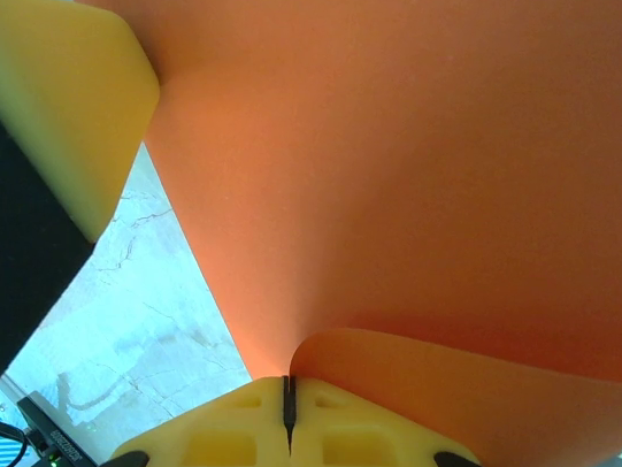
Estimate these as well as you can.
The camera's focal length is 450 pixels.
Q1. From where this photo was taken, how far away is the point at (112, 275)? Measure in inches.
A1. 5.7 in

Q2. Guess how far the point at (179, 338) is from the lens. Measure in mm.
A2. 133 mm

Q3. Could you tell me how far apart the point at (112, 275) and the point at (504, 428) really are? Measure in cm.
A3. 12.2 cm

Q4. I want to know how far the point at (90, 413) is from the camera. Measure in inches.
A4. 10.4 in

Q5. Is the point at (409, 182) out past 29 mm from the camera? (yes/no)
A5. yes

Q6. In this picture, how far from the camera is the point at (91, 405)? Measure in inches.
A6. 10.0 in

